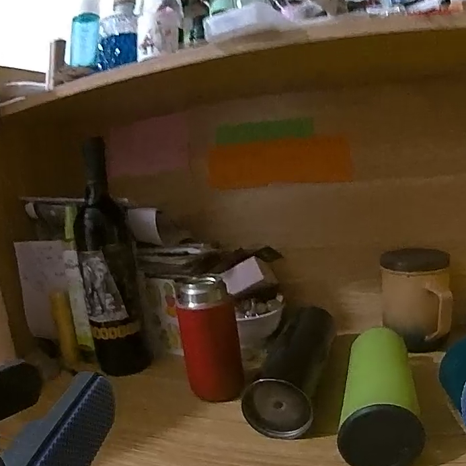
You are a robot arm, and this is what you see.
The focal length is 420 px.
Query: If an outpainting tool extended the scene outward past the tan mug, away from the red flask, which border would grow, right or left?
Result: right
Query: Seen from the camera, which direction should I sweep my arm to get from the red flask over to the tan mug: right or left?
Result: right
